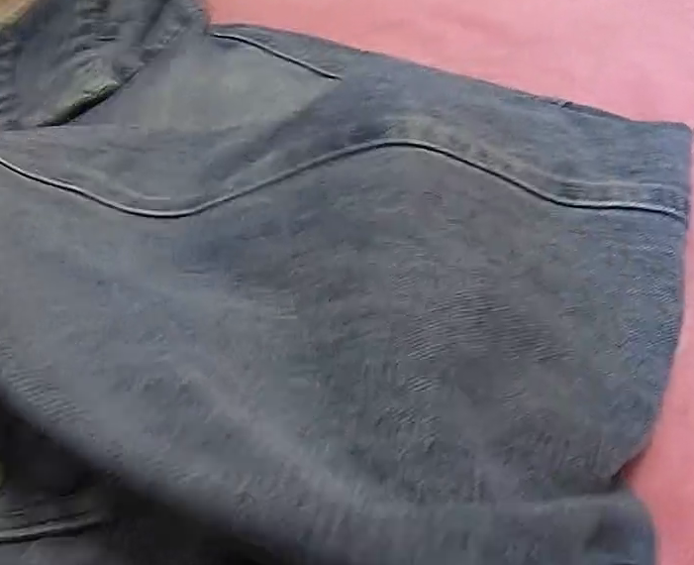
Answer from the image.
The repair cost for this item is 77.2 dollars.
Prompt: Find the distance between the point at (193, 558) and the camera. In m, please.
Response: ~0.131 m

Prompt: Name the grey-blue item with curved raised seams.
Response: a denim garment

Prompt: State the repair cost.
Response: 77.2 dollars

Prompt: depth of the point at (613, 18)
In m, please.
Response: ~0.322 m

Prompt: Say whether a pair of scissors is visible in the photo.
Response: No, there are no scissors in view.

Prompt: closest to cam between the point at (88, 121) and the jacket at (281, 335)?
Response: The jacket at (281, 335)

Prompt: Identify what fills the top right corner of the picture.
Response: a plain pink surface

